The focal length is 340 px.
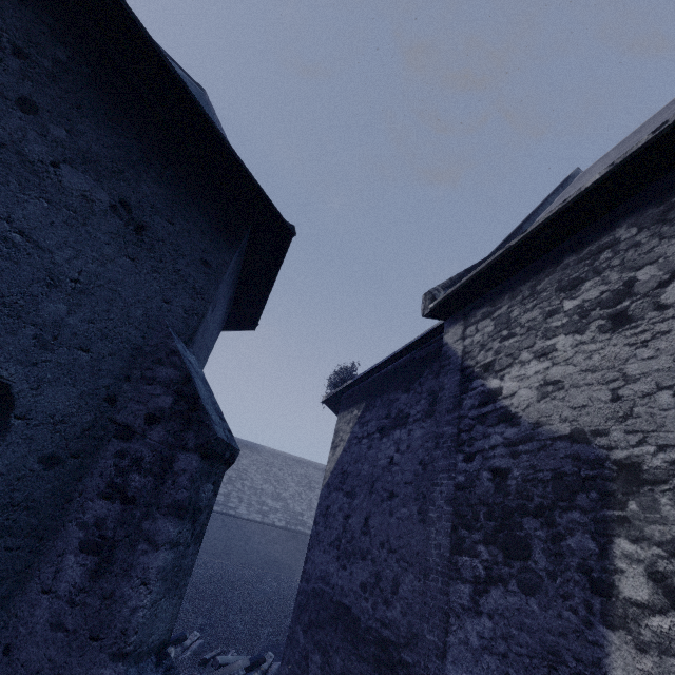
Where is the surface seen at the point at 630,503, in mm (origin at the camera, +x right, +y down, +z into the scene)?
(2032, 1154, 2344)

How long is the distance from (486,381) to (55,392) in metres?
4.48

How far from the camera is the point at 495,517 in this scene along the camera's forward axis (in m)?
3.29

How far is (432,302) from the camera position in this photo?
5523 mm

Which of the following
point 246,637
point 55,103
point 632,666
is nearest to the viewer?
point 632,666

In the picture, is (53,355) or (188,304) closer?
(53,355)

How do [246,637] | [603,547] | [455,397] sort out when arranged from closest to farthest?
[603,547]
[455,397]
[246,637]

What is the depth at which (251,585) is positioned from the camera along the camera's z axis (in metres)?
16.1

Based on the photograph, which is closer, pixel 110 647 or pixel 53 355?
pixel 110 647

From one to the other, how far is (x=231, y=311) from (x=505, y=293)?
581 centimetres

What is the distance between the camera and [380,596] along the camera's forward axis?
18.2 ft

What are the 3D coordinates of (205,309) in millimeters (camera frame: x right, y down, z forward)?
(-1739, -367, 4434)

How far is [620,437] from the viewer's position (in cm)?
255

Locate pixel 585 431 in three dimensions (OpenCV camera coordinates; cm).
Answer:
(206, 78, 280)

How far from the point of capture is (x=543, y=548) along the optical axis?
9.07ft

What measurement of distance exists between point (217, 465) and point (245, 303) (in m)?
4.43

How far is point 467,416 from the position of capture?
4203 mm

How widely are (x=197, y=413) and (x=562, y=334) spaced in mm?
3723

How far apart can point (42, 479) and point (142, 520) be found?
92 cm

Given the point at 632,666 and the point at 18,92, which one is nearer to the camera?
the point at 632,666

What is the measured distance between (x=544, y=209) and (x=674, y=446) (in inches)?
289

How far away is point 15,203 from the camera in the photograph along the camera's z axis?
112 inches

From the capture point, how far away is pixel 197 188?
4.46m
